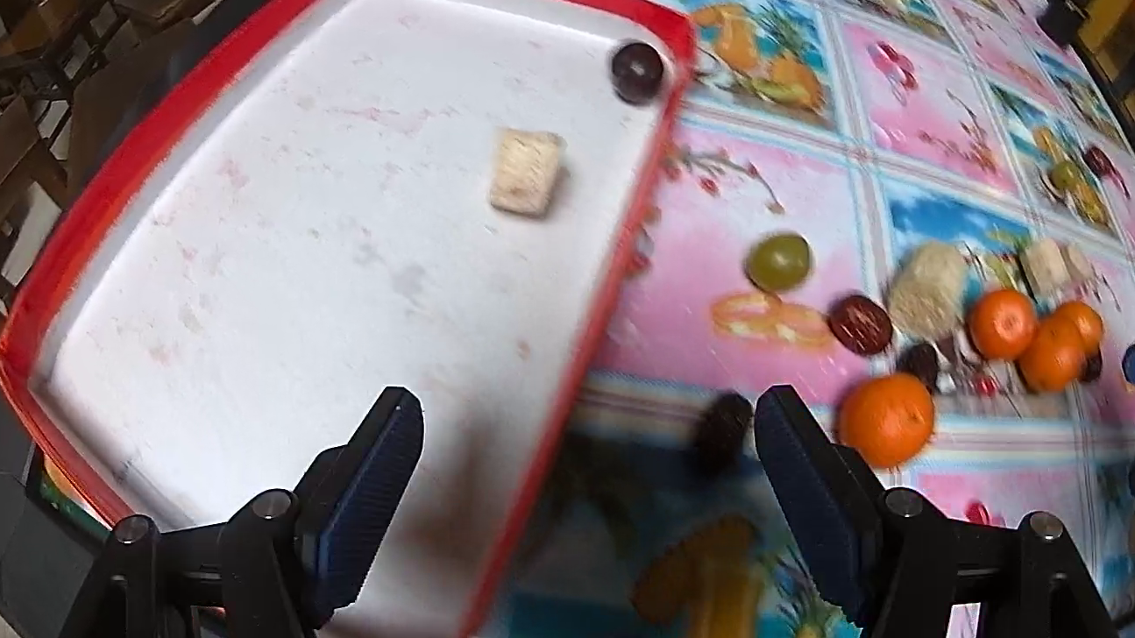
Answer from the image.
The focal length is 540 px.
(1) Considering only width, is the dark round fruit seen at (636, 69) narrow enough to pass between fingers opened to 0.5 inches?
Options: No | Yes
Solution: No
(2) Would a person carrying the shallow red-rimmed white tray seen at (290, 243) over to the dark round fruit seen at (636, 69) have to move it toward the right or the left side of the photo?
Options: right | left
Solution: right
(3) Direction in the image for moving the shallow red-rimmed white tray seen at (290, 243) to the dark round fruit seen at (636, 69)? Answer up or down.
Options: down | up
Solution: up
